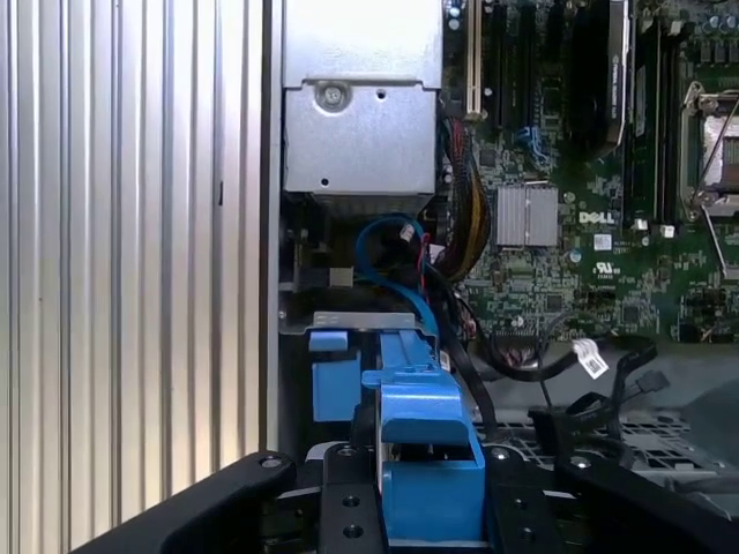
> What's the length of the vector from point (20, 254) to point (657, 36), in inches?
19.5 inches
> Would you say point (20, 254) or point (334, 399) is farther from the camera?
point (20, 254)
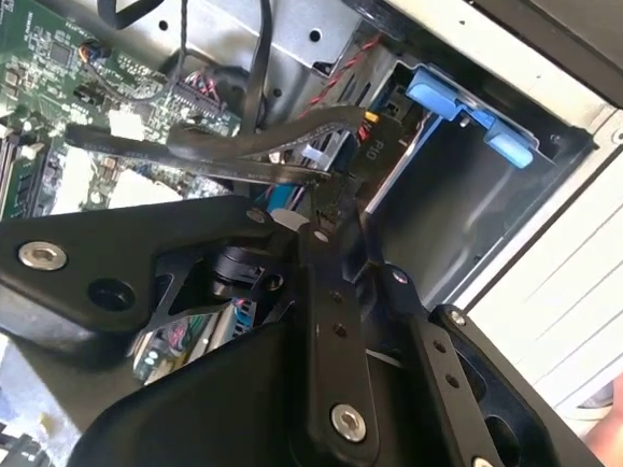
> What's the length of the vector from point (33, 78) to point (189, 399), in inches?
11.7 inches
> Would you say point (189, 399) or point (348, 301) is farther from the camera?
point (348, 301)
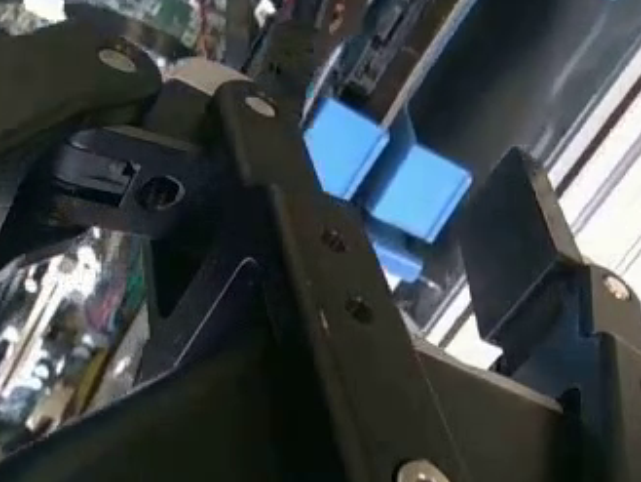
> What's the length of the vector from point (554, 14) to point (273, 457), in inches?
9.2 inches
> Would you say point (396, 131) or point (507, 297) is farther from the camera?
point (396, 131)
